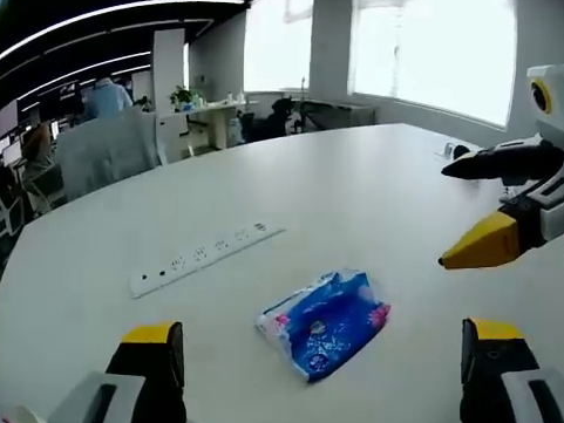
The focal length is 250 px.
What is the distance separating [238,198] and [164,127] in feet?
8.330

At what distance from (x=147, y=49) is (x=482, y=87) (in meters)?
6.364

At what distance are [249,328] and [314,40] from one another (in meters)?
3.245

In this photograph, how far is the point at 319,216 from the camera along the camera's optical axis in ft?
1.607

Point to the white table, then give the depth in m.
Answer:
(385, 190), 0.594 m

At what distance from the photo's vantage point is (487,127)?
4.759 ft

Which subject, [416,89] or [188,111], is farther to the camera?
[188,111]

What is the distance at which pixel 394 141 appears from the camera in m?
1.097

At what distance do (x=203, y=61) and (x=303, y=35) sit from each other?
3.323m

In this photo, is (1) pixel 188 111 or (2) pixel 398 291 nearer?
(2) pixel 398 291

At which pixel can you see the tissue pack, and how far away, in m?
[323, 323], 0.255 m

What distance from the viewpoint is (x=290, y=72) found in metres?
3.140

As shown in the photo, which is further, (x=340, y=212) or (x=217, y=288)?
(x=340, y=212)

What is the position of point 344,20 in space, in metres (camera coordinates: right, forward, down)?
(0.613, 2.124, -2.171)

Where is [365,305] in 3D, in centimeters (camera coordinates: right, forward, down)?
(9.8, 27.0, 11.3)

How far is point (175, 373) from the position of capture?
70 millimetres

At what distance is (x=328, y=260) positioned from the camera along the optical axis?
1.229 ft

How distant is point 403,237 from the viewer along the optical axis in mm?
417

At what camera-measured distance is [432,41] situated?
1.573 meters
